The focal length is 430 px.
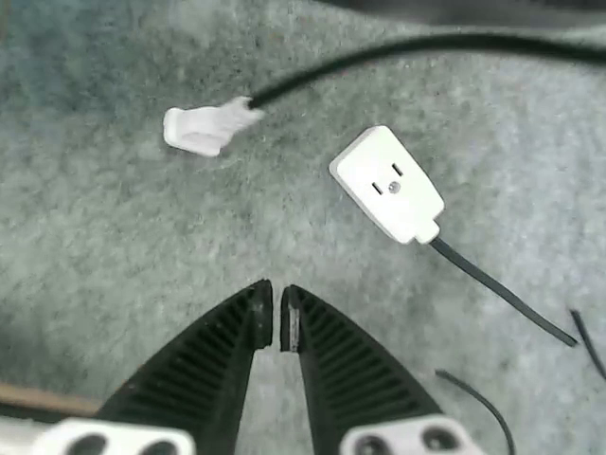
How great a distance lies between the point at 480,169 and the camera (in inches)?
8.63

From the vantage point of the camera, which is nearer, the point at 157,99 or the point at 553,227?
the point at 157,99

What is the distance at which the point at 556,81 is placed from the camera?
0.723ft

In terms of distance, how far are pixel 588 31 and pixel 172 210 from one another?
227 mm

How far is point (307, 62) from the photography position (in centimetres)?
19.1

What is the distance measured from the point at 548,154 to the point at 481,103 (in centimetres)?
4.9

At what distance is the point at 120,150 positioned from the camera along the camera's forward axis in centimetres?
18.2

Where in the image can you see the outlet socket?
[388,185]

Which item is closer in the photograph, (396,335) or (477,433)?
(396,335)

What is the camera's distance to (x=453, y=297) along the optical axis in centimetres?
23.0

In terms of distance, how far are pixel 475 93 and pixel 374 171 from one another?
7.2 centimetres

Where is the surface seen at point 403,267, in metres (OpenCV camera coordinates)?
(0.048, 0.021, 0.220)

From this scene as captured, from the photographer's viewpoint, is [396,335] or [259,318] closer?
[259,318]

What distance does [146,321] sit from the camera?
7.77 inches

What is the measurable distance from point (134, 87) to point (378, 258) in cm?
13.6

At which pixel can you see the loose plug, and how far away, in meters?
[198,132], 0.183 meters

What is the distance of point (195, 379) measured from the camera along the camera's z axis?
8.9 cm

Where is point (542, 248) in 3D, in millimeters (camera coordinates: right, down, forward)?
(127, 12, 237)

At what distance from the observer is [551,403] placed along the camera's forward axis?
0.259 meters
